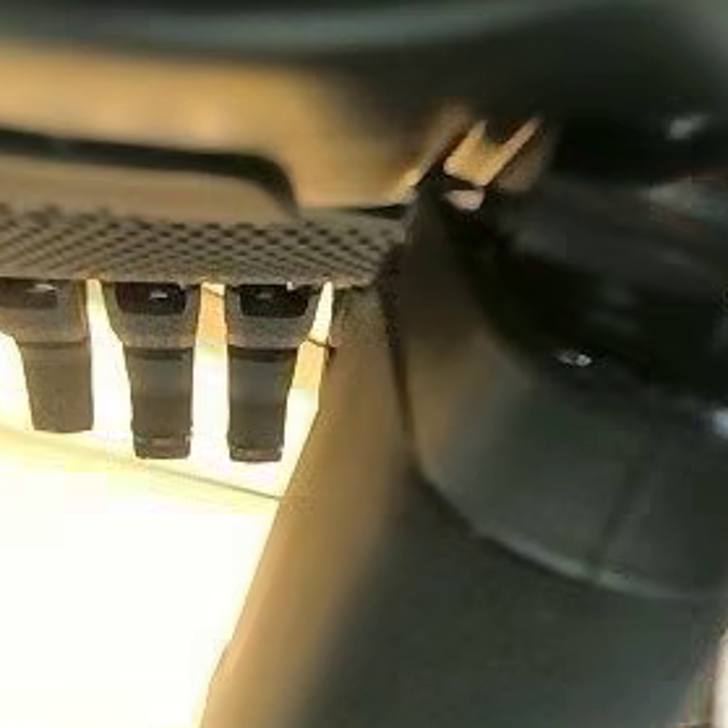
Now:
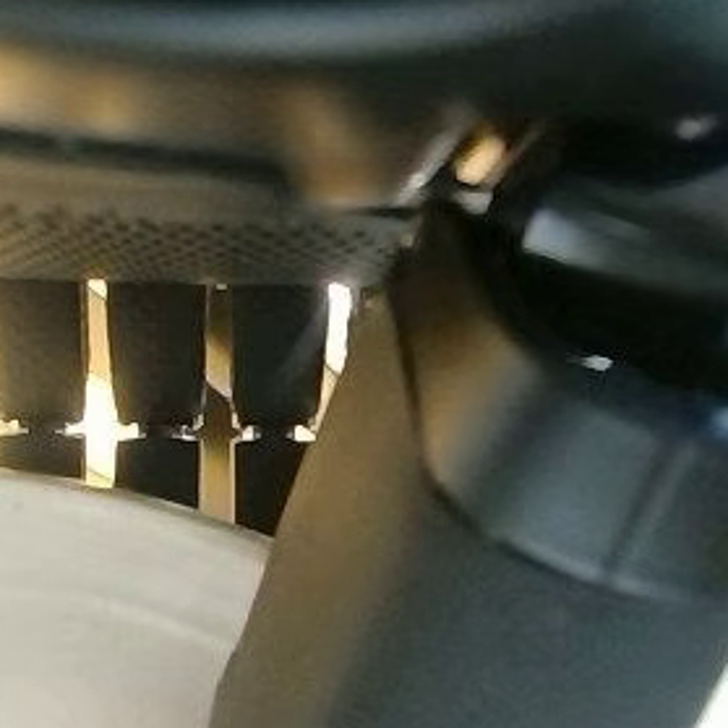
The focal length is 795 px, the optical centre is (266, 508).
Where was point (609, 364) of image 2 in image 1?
on the gripper
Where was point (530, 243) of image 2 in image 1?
on the gripper
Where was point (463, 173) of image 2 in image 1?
on the gripper
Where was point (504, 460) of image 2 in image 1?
on the gripper
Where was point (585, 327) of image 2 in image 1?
on the gripper
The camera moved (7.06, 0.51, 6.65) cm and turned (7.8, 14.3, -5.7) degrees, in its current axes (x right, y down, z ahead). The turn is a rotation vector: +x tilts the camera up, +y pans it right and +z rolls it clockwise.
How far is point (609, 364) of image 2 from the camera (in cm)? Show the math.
Match in image 1: it moves with the camera, so can't triangulate
Estimated depth: about 5.2 cm
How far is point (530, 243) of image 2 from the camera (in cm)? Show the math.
Match in image 1: it moves with the camera, so can't triangulate
Estimated depth: about 5.4 cm
